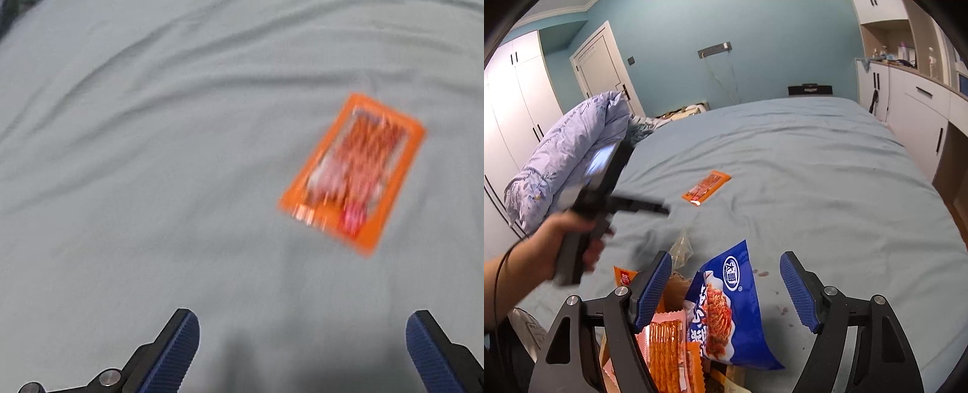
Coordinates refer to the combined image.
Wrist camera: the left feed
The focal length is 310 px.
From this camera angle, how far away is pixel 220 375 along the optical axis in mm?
154

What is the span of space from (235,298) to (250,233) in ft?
0.132

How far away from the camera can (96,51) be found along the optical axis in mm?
310

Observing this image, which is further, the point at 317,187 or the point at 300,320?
the point at 317,187

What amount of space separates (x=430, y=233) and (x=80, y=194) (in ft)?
0.827

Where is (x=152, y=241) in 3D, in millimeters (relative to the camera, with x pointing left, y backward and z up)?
(59, -196, -27)

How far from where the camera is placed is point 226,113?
23.3 centimetres

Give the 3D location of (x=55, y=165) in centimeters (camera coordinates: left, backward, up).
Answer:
(16.5, -24.0, 3.1)

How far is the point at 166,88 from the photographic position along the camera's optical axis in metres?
0.256

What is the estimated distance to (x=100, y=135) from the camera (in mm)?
244

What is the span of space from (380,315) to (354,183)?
0.086 meters

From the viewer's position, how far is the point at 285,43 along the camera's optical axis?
0.872 feet

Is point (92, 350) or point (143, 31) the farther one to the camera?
point (143, 31)

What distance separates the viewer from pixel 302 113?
225 mm

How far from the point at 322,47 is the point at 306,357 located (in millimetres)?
252

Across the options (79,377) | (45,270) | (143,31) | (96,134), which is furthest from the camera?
(143,31)

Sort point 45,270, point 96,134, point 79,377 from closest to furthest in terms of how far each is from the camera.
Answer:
1. point 79,377
2. point 45,270
3. point 96,134

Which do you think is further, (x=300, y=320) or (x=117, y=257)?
(x=117, y=257)

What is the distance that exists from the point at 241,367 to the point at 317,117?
17.6cm

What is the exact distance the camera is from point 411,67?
23.8 cm

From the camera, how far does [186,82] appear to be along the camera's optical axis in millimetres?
255

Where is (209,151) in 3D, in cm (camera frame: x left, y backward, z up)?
(2.3, -22.0, 3.2)

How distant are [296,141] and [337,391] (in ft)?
0.536
